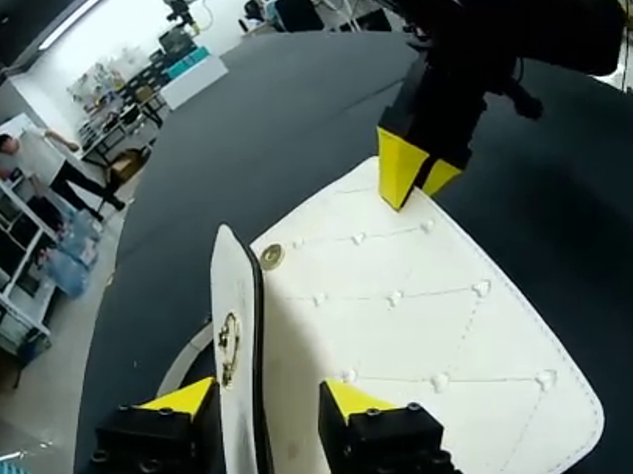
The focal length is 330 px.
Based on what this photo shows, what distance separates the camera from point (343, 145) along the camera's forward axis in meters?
0.369

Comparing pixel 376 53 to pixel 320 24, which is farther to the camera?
pixel 320 24

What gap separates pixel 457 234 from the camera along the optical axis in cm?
15.2

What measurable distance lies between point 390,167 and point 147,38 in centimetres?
605.4

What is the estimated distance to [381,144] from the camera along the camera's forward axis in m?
0.173

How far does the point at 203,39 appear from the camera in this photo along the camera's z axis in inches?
182.83

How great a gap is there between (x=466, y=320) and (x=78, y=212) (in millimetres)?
4077

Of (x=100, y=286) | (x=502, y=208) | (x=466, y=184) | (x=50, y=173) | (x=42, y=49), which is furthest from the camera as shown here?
(x=42, y=49)

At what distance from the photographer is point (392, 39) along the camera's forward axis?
60.8 cm

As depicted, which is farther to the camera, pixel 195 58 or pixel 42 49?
pixel 42 49

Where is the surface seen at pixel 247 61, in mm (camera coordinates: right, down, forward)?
(-269, -760, 1255)

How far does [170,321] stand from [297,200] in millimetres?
175

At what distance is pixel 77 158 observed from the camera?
4.173 meters

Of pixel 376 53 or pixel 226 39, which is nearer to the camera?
pixel 376 53

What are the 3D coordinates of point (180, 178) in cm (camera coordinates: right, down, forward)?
(-24.7, -11.2, 56.4)

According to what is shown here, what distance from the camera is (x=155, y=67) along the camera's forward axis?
434.4 centimetres

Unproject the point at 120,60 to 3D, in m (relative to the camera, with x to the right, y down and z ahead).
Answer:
(-3.171, -3.153, 4.332)

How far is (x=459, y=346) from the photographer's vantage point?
124 mm

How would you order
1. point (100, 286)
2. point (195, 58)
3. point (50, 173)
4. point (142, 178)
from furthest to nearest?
point (50, 173)
point (100, 286)
point (195, 58)
point (142, 178)

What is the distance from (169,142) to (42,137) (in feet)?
12.665

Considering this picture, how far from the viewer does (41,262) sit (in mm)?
2410

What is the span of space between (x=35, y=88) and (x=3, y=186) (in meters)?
2.677

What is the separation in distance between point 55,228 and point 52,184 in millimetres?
611
